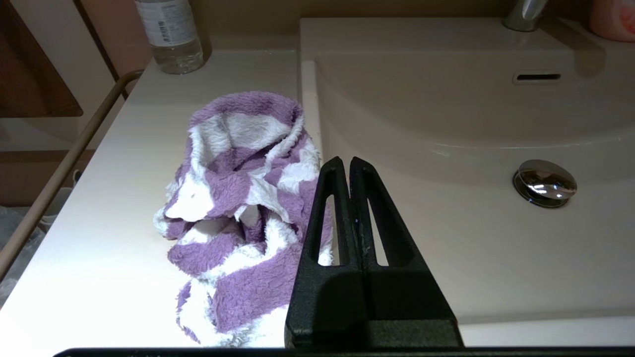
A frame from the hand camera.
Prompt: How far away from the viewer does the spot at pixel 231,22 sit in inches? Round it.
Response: 21

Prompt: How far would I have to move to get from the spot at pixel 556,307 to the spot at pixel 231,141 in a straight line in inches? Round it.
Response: 12

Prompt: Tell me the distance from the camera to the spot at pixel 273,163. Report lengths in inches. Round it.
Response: 9

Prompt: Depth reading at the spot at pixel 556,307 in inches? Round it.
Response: 11

